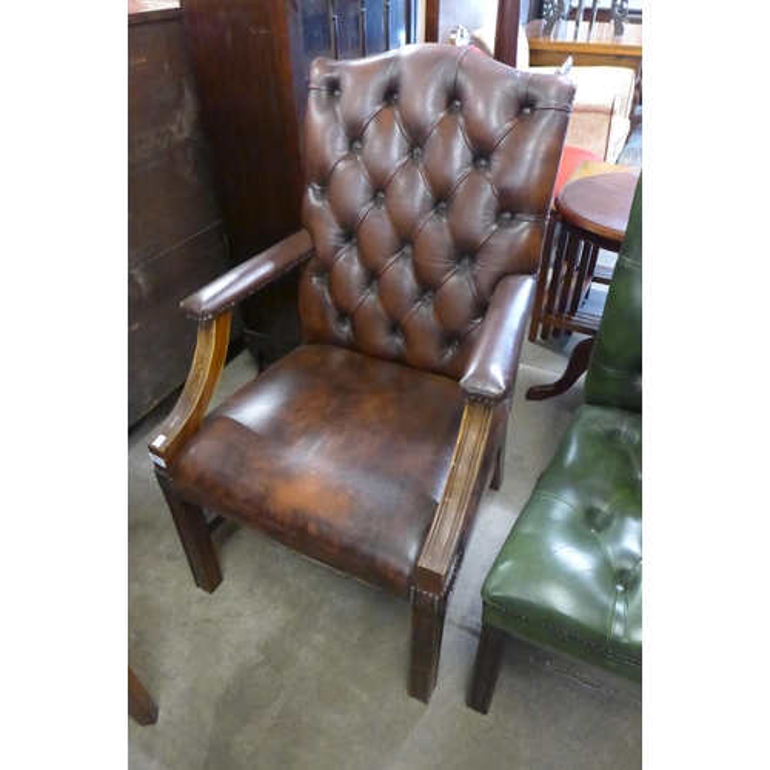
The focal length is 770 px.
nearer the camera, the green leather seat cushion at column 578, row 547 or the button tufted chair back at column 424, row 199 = green leather seat cushion
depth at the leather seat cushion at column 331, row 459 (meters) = 1.40
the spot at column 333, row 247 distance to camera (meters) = 1.65
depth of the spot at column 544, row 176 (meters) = 1.45
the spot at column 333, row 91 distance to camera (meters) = 1.58
